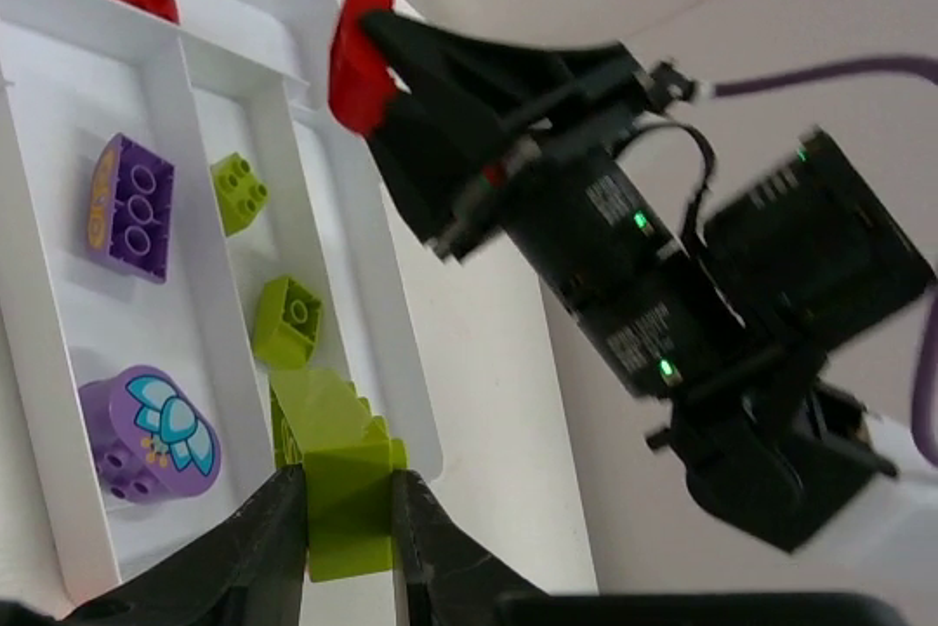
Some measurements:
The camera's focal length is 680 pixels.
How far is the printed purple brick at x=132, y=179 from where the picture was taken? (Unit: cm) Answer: 30.8 centimeters
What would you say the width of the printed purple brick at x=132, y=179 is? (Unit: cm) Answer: 3.6 centimeters
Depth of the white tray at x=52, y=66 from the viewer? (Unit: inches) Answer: 12.2 inches
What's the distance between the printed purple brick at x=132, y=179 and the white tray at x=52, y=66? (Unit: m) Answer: 0.066 meters
